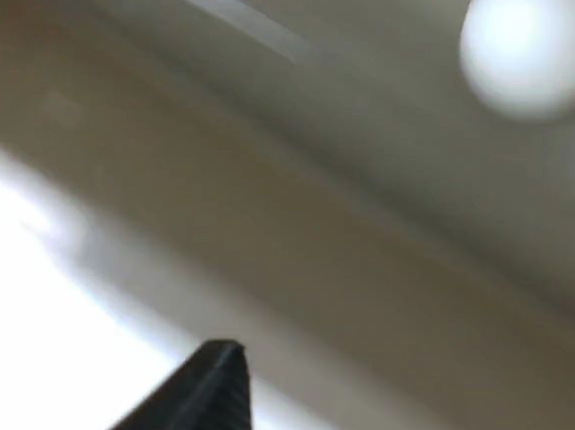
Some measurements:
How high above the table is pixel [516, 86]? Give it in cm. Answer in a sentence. Relative to the table, the height of pixel [516, 86] is 3.1 centimetres.
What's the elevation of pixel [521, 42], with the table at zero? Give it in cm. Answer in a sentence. Pixel [521, 42] is 3.5 centimetres above the table.
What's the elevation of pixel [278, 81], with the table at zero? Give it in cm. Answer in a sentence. Pixel [278, 81] is 0.0 centimetres above the table.
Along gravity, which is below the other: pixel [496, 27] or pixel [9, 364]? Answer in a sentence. Of pixel [496, 27] and pixel [9, 364], pixel [9, 364] is lower.
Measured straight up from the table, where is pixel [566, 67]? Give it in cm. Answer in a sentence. Relative to the table, the height of pixel [566, 67] is 3.3 centimetres.
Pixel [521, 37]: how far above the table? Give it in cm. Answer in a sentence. Relative to the table, the height of pixel [521, 37] is 3.5 centimetres.
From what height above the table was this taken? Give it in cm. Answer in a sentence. The camera is 26.7 centimetres above the table.
